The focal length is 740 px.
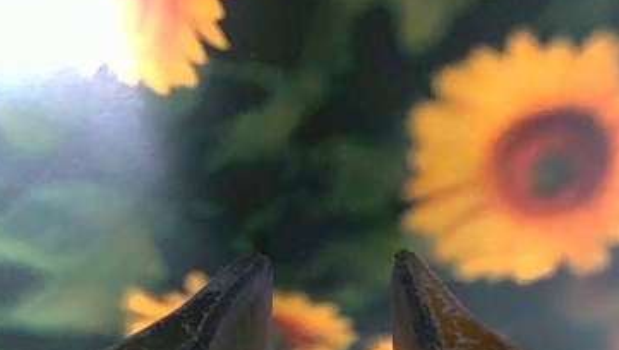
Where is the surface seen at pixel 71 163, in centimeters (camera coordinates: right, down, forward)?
(-4.3, -0.2, 13.9)

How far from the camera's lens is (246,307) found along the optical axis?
0.12 meters

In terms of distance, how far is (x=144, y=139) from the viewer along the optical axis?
5.40 inches

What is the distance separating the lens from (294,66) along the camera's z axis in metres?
0.13

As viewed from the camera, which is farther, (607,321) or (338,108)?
(607,321)

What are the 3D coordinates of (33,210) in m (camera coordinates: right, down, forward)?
(-0.052, 0.007, 0.144)

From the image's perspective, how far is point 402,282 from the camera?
122mm

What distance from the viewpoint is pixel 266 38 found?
12.9 centimetres

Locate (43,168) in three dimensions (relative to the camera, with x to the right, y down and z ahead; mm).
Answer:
(-48, -1, 139)

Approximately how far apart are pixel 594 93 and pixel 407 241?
0.154 ft

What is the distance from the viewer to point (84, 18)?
0.12 meters

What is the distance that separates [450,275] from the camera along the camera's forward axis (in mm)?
157

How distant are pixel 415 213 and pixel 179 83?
53 millimetres

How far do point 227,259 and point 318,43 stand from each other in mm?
49

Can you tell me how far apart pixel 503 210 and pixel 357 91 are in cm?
4.1

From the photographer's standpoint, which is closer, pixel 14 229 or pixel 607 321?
pixel 14 229

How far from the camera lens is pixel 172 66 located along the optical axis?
0.427 feet

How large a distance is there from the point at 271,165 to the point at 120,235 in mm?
33

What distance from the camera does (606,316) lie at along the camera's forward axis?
166mm
